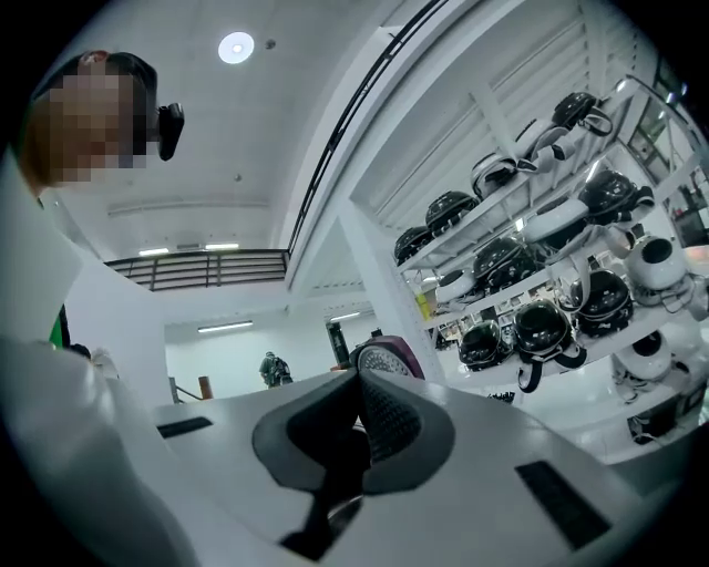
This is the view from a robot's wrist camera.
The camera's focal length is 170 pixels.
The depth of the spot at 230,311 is 2.89 meters.
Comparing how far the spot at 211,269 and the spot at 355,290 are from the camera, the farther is the spot at 355,290.
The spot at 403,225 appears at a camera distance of 2.55 meters.
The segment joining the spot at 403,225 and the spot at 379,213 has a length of 0.63 meters.
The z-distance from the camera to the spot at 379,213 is 2.11 meters.
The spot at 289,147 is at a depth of 2.86 meters.
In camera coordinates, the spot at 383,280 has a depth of 1.15 meters.
